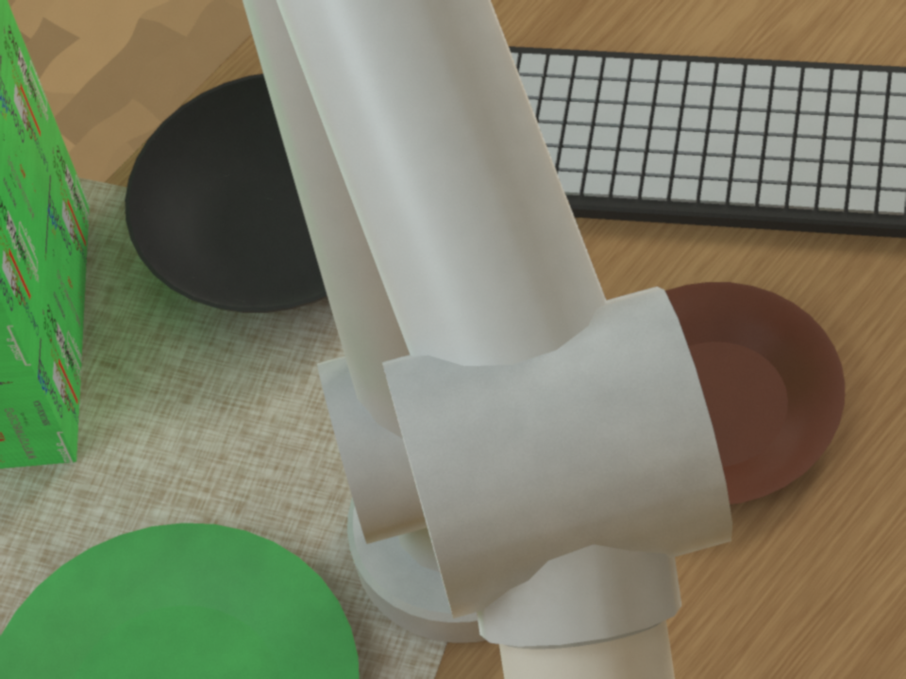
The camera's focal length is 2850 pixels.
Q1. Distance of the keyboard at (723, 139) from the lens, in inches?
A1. 73.3 inches

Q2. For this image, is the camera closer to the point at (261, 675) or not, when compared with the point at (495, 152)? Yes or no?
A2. No

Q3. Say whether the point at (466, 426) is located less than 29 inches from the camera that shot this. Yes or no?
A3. No

